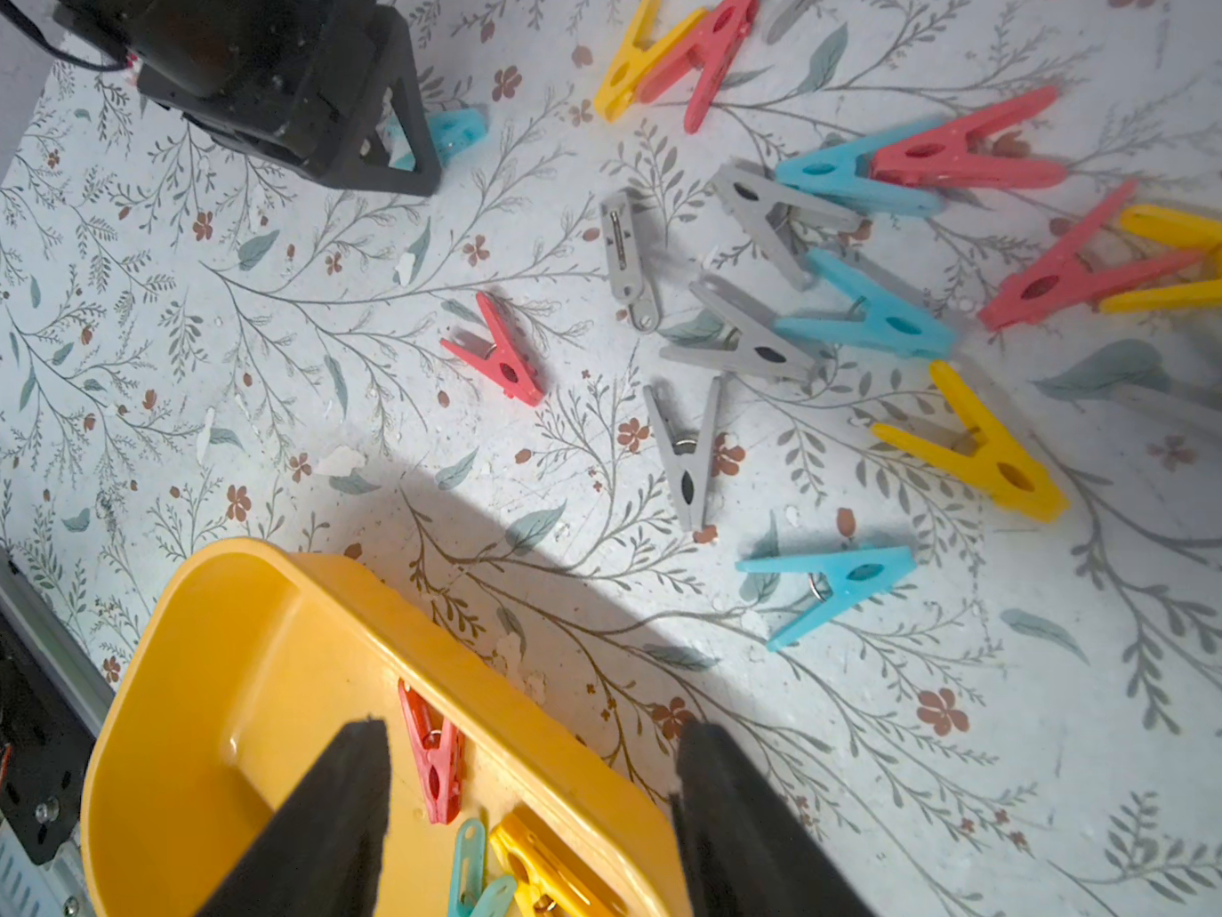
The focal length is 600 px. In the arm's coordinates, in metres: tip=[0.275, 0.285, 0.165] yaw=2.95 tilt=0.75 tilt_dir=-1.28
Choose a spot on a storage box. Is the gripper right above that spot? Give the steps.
Storage box: at (128, 729)
Where the gripper would land: (687, 632)
Offset right in the image ~ -0.230 m
Offset up in the image ~ -0.044 m
Image right, in the arm's axes = (cos(yaw), sin(yaw)) = (cos(2.95), sin(2.95)) = (-0.982, 0.190)
Image up, in the arm's axes = (-sin(yaw), cos(yaw)) = (-0.190, -0.982)
Move = offset right * image right + offset up * image up = -0.230 * (-0.982, 0.190) + (-0.044) * (-0.190, -0.982) = (0.234, 0.000) m
Target = tip + move = (0.275, 0.285) + (0.234, 0.000) = (0.509, 0.285) m
Distance to move = sqrt(0.234**2 + 0.000**2) = 0.234 m
Lined up (within 0.02 m)? 0.234 >= 0.02, so no
